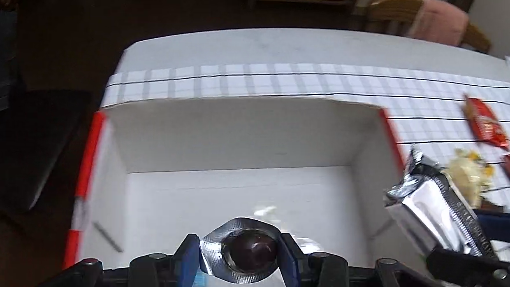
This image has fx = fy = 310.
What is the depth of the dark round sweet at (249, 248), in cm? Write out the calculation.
Actual size ≈ 2.2 cm
Endpoints: (249, 229), (249, 273)
Apparent size = 273 - 229 = 44 px
Distance from the camera = focal length * actual size / apparent size = 310 * 2.2 / 44 = 15.5 cm
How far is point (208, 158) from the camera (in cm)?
33.6
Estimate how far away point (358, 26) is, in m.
1.80
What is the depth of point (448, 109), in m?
0.44
